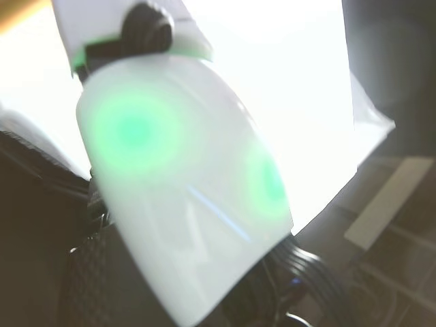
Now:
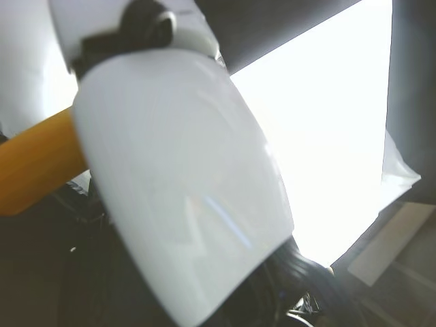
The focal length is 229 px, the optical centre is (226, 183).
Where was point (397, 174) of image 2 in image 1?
[370, 122]
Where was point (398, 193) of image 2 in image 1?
[375, 143]
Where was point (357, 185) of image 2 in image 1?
[327, 135]
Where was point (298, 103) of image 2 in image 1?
[243, 44]
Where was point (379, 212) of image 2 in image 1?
[359, 167]
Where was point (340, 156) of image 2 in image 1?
[301, 102]
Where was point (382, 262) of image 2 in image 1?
[378, 226]
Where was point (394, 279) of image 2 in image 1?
[390, 241]
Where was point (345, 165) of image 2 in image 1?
[309, 113]
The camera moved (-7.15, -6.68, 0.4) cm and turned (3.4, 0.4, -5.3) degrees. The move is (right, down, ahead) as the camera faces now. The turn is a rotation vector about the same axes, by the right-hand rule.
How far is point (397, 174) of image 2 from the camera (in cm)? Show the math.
Same point in image 1: (370, 122)
Lens distortion: too large to triangulate
Depth by eye: about 58.6 cm
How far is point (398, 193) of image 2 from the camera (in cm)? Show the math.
Same point in image 1: (375, 143)
Lens distortion: too large to triangulate
Depth by eye: about 62.3 cm
